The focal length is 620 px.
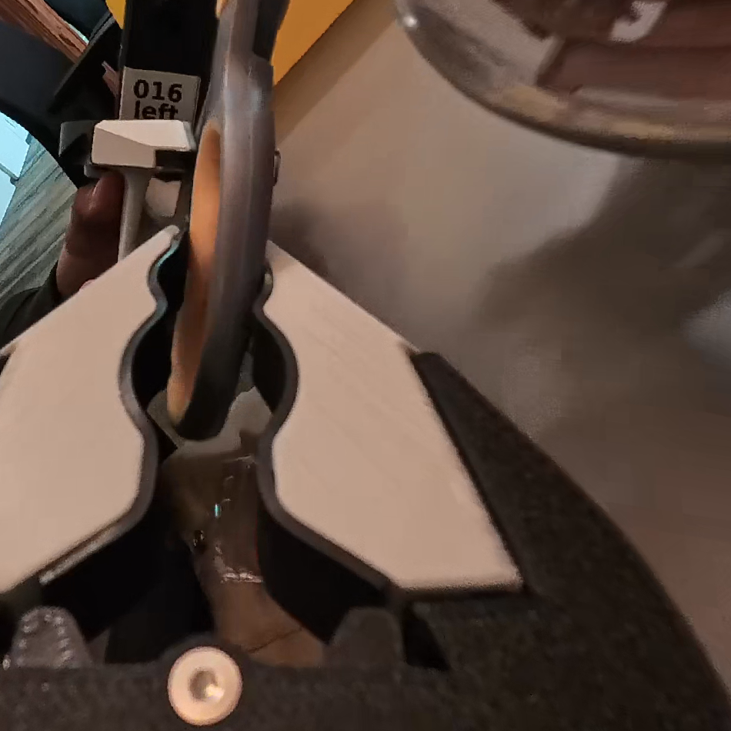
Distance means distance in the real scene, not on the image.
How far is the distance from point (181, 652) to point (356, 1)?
0.44 meters

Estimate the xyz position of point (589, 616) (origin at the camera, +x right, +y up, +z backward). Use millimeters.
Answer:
(21, -24, -71)

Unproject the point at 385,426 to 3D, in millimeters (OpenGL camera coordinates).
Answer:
(2, -8, -87)

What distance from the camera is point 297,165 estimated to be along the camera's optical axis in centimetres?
32.9

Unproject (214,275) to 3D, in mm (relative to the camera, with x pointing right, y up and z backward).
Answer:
(-29, 17, -113)

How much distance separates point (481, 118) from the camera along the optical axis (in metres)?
0.26

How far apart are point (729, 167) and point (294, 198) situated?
184mm

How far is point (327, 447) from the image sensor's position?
8.3 cm

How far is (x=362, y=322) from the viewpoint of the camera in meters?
0.10

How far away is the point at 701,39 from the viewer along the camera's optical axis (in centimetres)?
10.6

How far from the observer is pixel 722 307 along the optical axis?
0.548 feet

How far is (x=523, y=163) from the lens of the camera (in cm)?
23.0

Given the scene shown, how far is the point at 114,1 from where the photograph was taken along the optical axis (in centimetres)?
48.2

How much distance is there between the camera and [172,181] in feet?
0.82

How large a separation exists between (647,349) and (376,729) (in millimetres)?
138
